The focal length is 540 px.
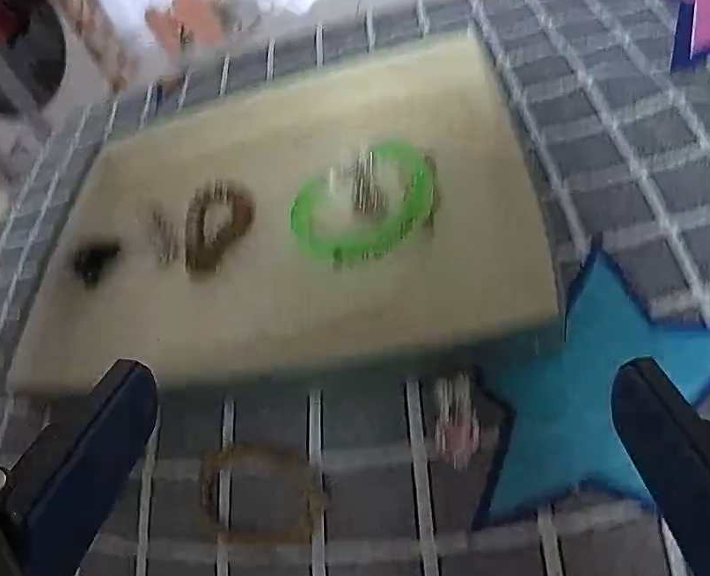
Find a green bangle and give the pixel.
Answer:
(367, 205)

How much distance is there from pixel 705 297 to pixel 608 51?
0.188 m

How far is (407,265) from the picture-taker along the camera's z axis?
25.6 centimetres

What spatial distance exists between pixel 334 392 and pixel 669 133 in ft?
0.709

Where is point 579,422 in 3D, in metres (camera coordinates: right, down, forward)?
(0.084, 0.054, 0.190)

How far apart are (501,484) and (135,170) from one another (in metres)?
0.336

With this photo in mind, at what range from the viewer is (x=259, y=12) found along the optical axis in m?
1.796

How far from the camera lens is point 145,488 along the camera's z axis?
23.4 cm

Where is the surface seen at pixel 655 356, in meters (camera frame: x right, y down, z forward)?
(0.119, 0.031, 0.192)

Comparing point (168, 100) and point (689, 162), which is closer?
point (689, 162)

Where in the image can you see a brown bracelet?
(261,491)

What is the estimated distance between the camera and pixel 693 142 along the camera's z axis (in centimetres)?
23.7

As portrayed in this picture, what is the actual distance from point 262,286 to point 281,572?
0.143 meters

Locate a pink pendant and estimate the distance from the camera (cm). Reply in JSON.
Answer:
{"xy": [457, 420], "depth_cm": 20.4}

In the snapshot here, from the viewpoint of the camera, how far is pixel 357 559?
7.45 inches

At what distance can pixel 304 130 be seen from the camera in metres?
0.343

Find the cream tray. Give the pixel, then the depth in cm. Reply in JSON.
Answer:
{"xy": [310, 315], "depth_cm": 25.7}

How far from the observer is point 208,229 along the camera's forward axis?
0.314 metres

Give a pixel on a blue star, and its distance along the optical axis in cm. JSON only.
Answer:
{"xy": [600, 385], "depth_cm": 19.5}

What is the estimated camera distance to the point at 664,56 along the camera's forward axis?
277mm

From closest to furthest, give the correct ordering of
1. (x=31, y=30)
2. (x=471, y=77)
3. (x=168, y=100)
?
1. (x=471, y=77)
2. (x=168, y=100)
3. (x=31, y=30)

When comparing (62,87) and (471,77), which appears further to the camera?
(62,87)
